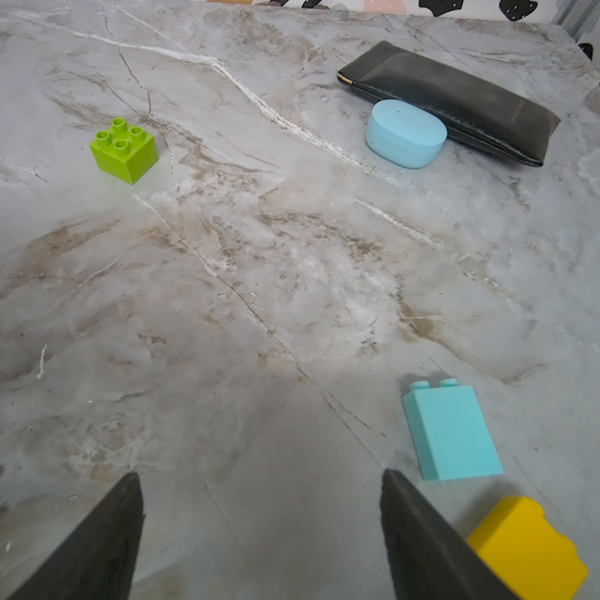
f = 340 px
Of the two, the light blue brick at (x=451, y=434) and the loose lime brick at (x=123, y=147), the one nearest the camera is the light blue brick.
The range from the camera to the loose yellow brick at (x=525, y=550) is 0.14 m.
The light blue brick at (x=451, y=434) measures 0.04 m across.
